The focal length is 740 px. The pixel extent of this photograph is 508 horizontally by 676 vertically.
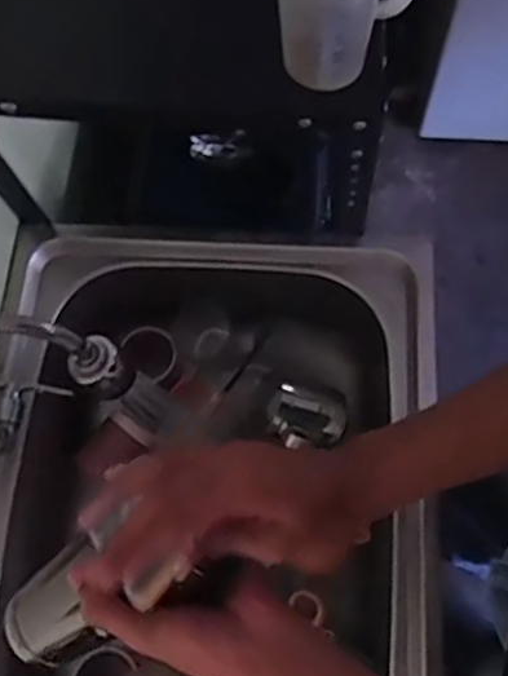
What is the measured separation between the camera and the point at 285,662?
1.501ft

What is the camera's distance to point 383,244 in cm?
82.8

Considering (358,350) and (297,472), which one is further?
(358,350)

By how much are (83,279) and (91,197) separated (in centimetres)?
21.7

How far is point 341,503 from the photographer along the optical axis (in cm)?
49.4

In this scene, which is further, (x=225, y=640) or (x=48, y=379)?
(x=48, y=379)

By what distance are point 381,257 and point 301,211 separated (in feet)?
0.776

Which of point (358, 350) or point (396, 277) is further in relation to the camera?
point (358, 350)

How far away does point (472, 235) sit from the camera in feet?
5.461

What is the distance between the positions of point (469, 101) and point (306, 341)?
1.063m

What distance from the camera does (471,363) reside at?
1561 millimetres

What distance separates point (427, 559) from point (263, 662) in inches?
12.12

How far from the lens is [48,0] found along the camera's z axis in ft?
2.745

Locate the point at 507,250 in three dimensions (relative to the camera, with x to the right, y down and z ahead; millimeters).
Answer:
(577, -201, 1642)

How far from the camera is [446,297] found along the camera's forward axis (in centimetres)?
161.7

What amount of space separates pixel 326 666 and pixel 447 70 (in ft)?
4.906

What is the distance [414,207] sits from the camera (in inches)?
65.62

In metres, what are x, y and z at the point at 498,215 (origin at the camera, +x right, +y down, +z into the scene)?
(0.563, -0.284, 1.657)

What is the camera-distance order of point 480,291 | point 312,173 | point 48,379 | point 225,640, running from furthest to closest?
point 480,291 > point 312,173 > point 48,379 > point 225,640

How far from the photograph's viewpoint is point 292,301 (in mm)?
891

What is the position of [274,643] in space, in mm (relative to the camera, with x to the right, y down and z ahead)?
(13, 185, 463)

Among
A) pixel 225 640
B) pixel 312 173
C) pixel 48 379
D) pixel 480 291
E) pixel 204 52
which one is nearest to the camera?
pixel 225 640

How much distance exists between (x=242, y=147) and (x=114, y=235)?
24.0 cm
